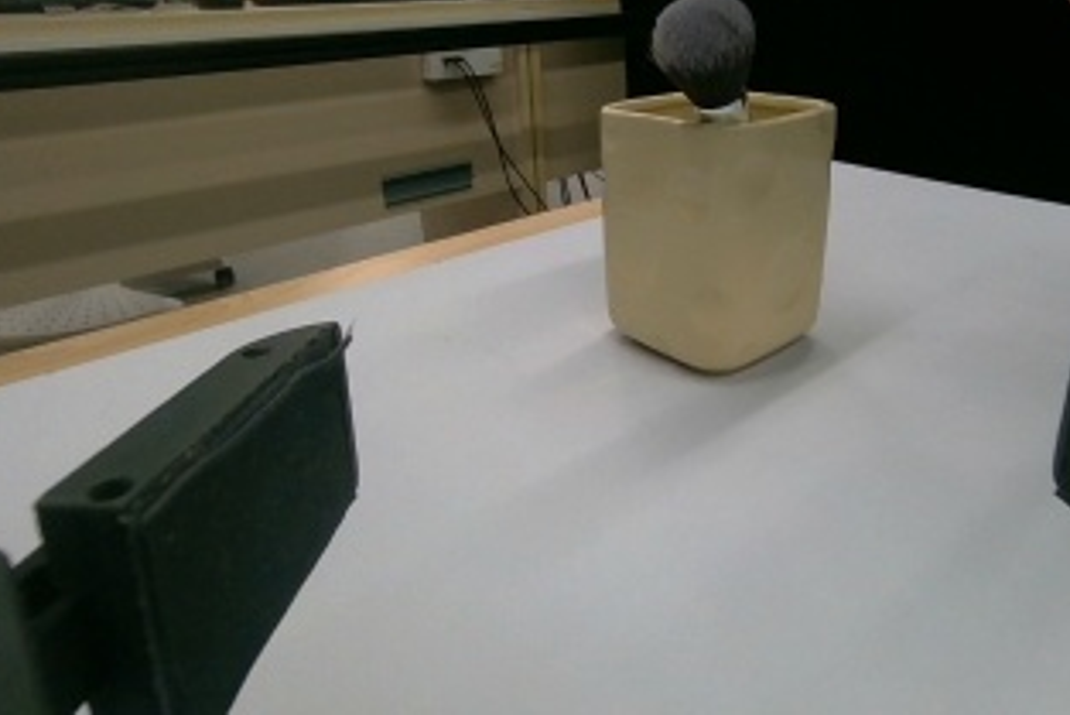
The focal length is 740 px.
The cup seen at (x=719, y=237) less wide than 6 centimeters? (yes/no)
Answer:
No
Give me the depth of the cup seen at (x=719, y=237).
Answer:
0.293 meters or so.
